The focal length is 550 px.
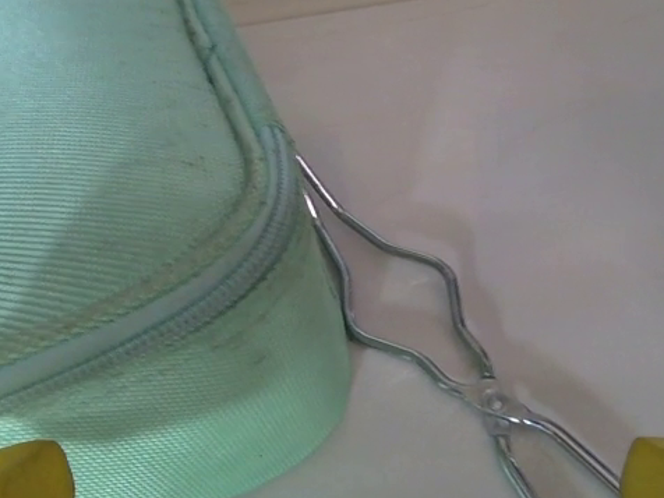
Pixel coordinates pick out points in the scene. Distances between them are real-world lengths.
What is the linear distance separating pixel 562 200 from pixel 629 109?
0.073 metres

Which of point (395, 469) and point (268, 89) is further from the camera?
point (268, 89)

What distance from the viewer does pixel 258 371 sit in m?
0.129

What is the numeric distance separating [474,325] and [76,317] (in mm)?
132

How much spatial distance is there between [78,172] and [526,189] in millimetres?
175

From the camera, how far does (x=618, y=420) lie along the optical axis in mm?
158

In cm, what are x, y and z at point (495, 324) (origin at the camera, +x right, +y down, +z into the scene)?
(5.6, 2.6, 18.7)

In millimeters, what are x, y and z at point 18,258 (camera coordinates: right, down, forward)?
(-63, 2, 110)

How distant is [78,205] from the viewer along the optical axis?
11.9 cm

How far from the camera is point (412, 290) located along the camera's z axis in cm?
20.2

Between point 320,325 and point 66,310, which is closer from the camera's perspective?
point 66,310

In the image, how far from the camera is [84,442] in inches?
4.47

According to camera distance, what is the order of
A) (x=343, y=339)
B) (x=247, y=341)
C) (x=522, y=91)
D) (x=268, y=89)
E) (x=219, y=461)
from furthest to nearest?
(x=268, y=89)
(x=522, y=91)
(x=343, y=339)
(x=219, y=461)
(x=247, y=341)

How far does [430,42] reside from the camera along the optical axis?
0.333 m

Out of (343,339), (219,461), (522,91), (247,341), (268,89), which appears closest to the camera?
(247,341)

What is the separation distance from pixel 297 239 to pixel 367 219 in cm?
10.9

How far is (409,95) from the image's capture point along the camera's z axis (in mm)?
296

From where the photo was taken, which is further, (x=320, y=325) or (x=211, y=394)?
(x=320, y=325)

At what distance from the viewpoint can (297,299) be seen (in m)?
0.136

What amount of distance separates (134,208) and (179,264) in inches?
0.79

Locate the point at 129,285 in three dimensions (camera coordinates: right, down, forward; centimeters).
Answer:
(-3.7, 0.7, 10.1)

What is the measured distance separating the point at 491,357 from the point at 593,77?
0.178 m

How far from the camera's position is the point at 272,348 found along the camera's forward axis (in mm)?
130
